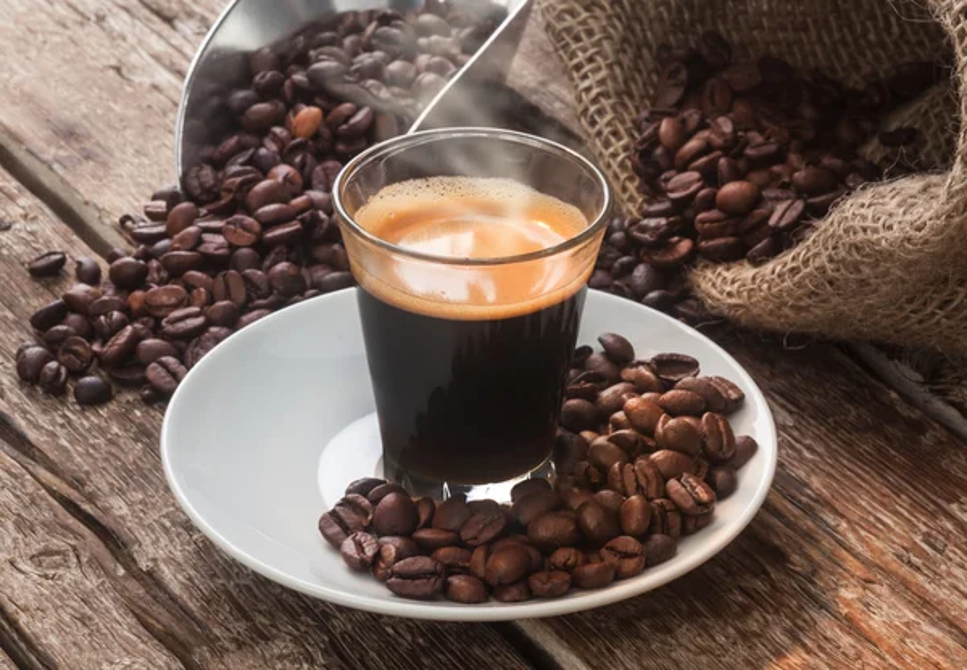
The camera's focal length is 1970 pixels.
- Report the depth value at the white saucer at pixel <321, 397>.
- The depth of the white saucer at pixel <321, 397> is 45.5 centimeters.
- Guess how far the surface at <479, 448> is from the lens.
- As far as I can tell, the surface at <479, 448> is 42.9 centimeters from the camera.
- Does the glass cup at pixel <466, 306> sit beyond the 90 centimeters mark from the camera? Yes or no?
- No.
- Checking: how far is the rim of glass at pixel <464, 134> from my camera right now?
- From where the picture was taken, the rim of glass at pixel <464, 134> is about 43.5 centimeters away.
